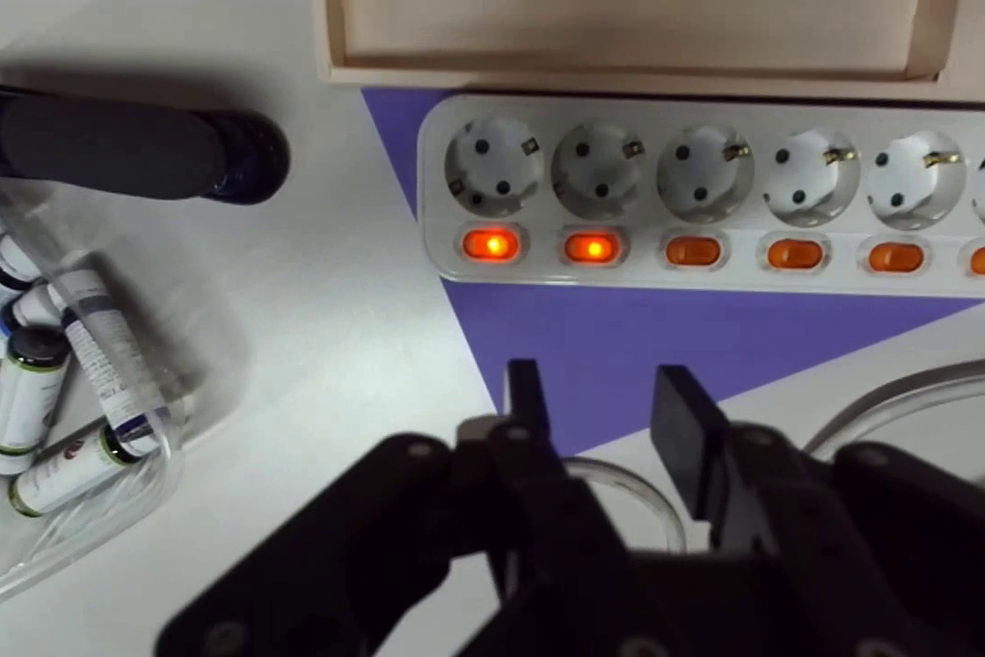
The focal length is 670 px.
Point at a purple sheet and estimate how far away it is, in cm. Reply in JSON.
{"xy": [624, 329], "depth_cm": 32.2}
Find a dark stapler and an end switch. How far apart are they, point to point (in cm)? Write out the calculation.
Dark stapler: pixel (112, 146), depth: about 24.7 cm
End switch: pixel (490, 244), depth: about 27.4 cm
Gap in the image plane: about 14.3 cm
Depth gap = 27.4 - 24.7 = 2.7 cm
Straight-line distance = sqrt(gap in the image plane^2 + depth gap^2) = sqrt(14.3^2 + 2.7^2) = 14.6 cm
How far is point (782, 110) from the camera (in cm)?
26.0
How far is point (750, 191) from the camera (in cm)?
26.7
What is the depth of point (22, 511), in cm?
32.5
